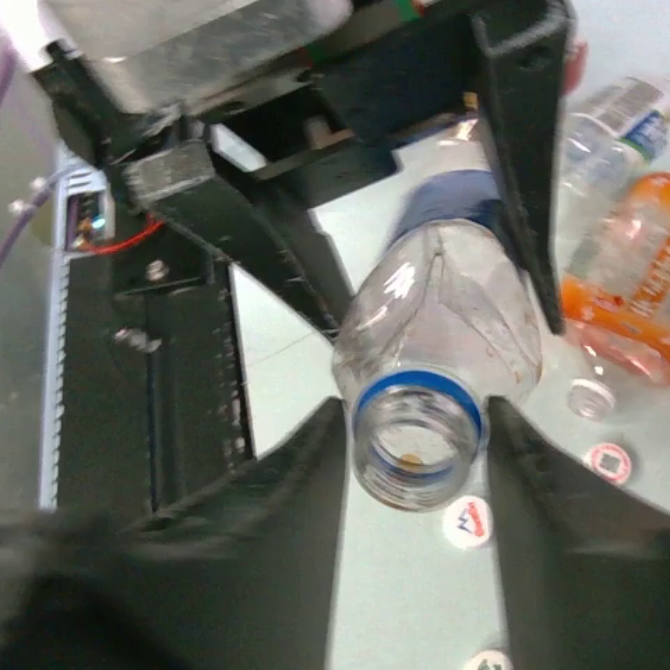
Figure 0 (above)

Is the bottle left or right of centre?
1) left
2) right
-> 2)
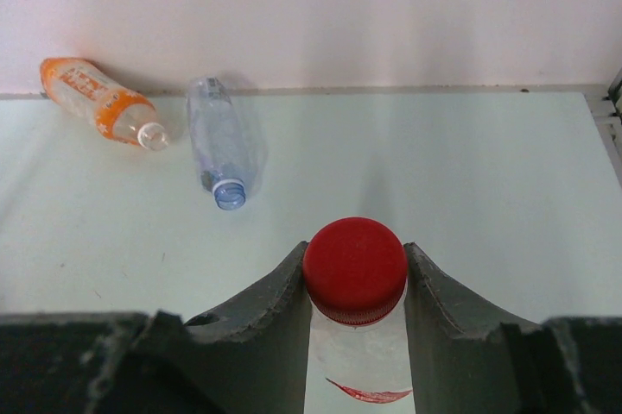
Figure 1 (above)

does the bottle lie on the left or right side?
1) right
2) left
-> 2)
